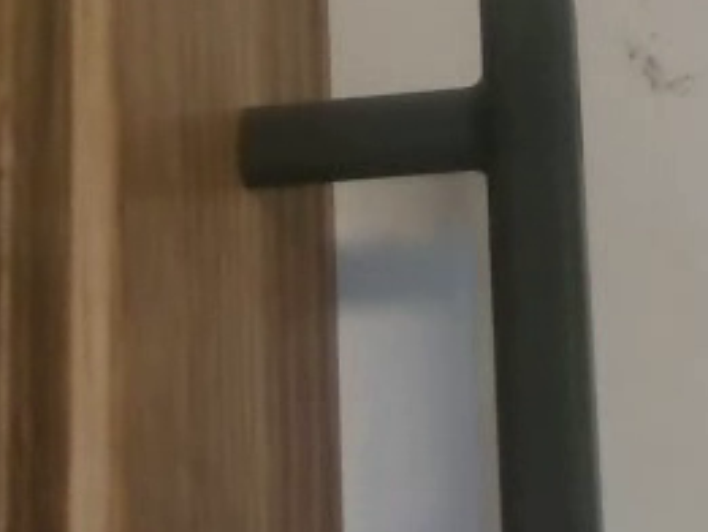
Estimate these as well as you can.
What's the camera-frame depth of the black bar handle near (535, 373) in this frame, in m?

0.240m

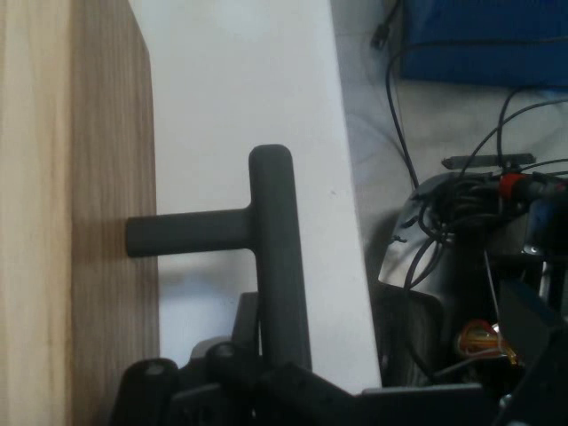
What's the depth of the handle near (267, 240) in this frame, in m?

0.162m

